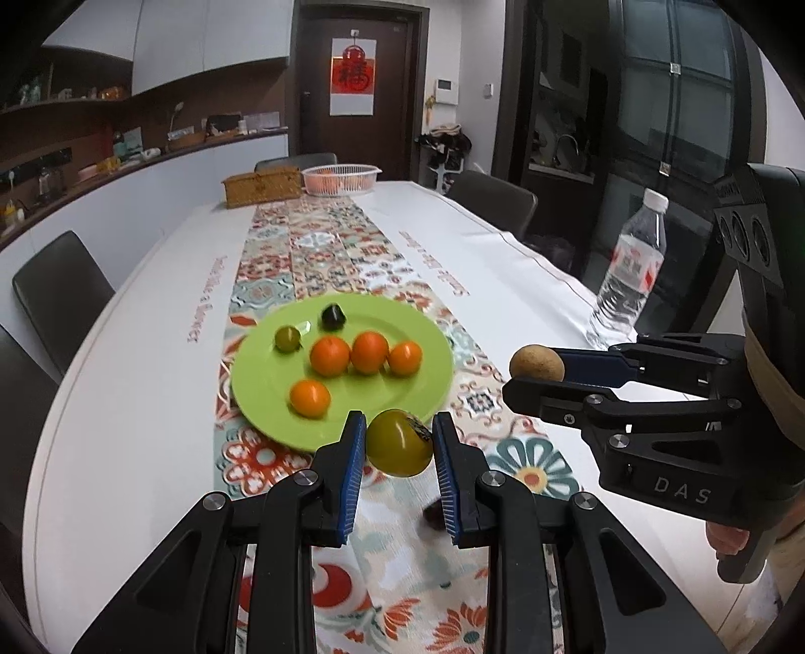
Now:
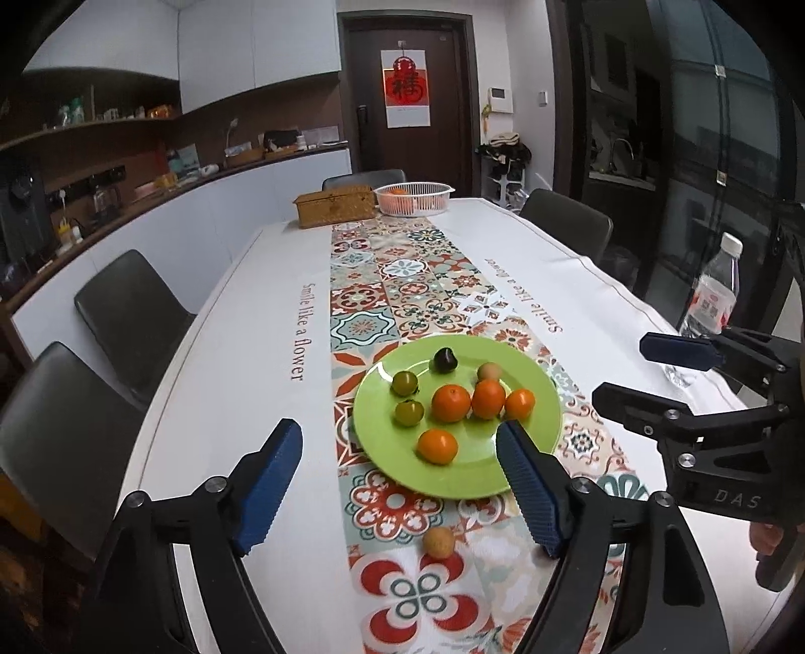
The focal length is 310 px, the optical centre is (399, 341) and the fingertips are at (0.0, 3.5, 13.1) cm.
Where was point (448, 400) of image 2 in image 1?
[324, 352]
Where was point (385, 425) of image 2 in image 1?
[263, 380]
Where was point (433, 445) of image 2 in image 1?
[302, 395]
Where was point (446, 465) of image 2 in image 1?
[319, 418]
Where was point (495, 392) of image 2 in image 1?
[375, 342]
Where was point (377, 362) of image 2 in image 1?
[266, 321]
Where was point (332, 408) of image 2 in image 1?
[219, 365]
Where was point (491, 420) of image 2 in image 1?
[374, 375]
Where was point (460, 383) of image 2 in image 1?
[341, 336]
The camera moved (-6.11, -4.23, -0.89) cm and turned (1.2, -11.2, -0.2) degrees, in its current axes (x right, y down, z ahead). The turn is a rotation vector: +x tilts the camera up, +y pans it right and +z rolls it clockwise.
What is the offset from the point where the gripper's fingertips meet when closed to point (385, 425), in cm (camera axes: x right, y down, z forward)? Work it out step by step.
Match in image 1: (263, 380)
Lens distortion: too large to triangulate
Depth: about 30.2 cm
Right of the camera: about -1.3 cm
Down from the camera: about 8.4 cm
Offset = (right, down, depth) - fingertips = (-1.3, 8.4, 30.2) - (0.0, 3.5, 13.1) = (-1.3, 4.9, 17.1) cm
Between the fingers? no
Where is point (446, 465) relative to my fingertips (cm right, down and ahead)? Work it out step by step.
Match in image 1: (319, 418)
Lens distortion: too large to triangulate
Depth: about 26.6 cm
Right of the camera: about 4.3 cm
Down from the camera: about 11.3 cm
Offset = (right, down, depth) - fingertips = (4.3, 11.3, 26.6) - (0.0, 3.5, 13.1) = (4.3, 7.8, 13.5) cm
Between the fingers? no
